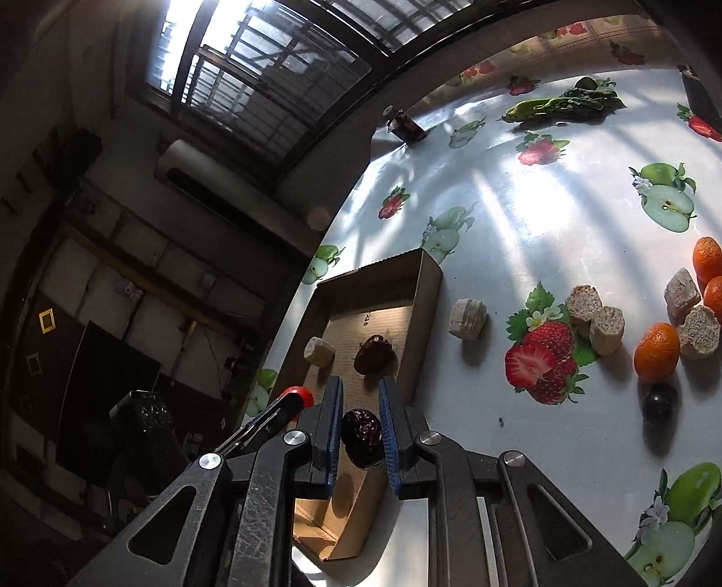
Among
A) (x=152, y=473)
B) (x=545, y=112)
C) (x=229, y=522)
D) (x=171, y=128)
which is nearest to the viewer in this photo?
(x=229, y=522)

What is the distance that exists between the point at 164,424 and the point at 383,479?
7.71 inches

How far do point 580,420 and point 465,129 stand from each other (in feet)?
1.610

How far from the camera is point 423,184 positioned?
407mm

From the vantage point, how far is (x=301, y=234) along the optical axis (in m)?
2.015

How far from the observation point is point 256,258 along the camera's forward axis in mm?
2005

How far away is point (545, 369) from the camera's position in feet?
0.512

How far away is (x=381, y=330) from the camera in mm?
308

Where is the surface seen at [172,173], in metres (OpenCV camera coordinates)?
(-1.288, -0.969, 1.442)

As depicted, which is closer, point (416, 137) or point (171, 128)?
point (416, 137)

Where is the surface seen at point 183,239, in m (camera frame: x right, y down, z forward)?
(-1.272, -0.530, 1.698)

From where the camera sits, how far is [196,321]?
185.0 cm

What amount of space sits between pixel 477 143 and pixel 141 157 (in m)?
2.288

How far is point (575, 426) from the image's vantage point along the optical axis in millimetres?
120

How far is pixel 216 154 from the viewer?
1681mm

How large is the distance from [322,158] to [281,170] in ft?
1.582

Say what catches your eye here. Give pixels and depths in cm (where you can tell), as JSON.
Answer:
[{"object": "tomato", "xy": [308, 398], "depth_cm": 23.8}, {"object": "green vegetable", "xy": [564, 106]}, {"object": "fruit-print tablecloth", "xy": [519, 217], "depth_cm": 23.0}, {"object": "dark grape", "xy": [660, 402]}]

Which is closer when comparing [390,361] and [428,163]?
[390,361]
